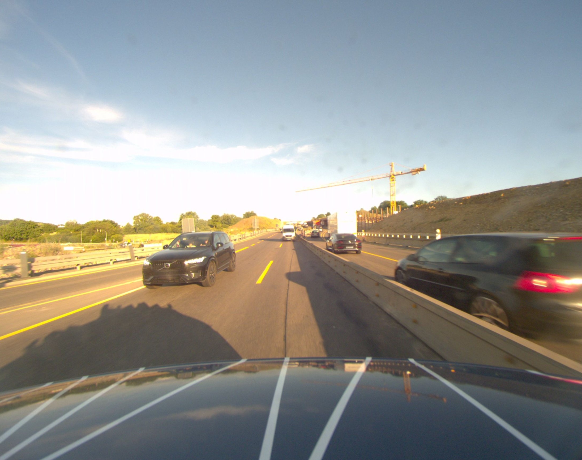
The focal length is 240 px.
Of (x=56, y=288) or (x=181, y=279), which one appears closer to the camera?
(x=181, y=279)

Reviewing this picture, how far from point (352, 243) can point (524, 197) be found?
60.1 feet

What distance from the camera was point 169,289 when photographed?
786cm

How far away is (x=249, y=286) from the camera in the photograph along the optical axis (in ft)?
25.3

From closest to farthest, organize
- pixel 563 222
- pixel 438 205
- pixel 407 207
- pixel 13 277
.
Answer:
pixel 13 277 < pixel 563 222 < pixel 438 205 < pixel 407 207

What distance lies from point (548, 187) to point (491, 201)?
14.0ft

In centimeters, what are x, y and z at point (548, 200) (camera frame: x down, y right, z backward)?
(-217, 1946, -1868)

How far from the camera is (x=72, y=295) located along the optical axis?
739cm

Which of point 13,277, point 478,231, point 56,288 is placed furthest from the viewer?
point 478,231

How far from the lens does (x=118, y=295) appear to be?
7.16 metres

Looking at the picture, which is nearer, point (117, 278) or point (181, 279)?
point (181, 279)

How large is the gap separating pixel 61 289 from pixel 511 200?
104 ft

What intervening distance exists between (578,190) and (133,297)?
27.2m

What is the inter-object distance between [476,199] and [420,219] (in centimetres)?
669

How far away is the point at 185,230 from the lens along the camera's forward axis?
2525 cm

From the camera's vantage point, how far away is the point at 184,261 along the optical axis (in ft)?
21.9

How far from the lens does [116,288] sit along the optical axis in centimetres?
819

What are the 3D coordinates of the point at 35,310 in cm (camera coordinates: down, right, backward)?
(202, -639, -589)

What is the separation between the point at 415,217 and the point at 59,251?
3910cm

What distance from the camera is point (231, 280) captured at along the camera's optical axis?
901 cm

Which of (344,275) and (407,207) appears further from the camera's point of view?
(407,207)

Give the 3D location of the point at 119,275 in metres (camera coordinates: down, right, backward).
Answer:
(2.16, -8.17, -11.29)

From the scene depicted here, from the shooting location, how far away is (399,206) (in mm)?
49941
